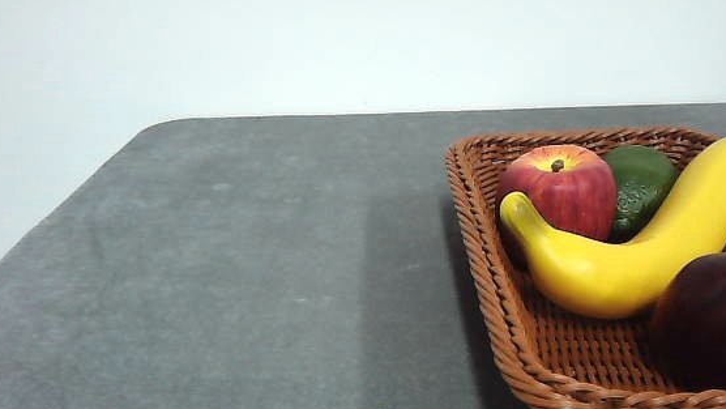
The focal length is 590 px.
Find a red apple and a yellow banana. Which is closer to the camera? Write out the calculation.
Red apple: at (567, 179), depth ≈ 33.4 cm
Yellow banana: at (598, 280), depth ≈ 29.7 cm
Comparison: 29.7 < 33.4
Answer: yellow banana
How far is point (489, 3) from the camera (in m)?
0.64
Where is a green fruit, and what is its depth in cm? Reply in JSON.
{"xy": [645, 173], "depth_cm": 36.8}
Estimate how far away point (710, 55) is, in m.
0.66
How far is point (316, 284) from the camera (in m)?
0.39
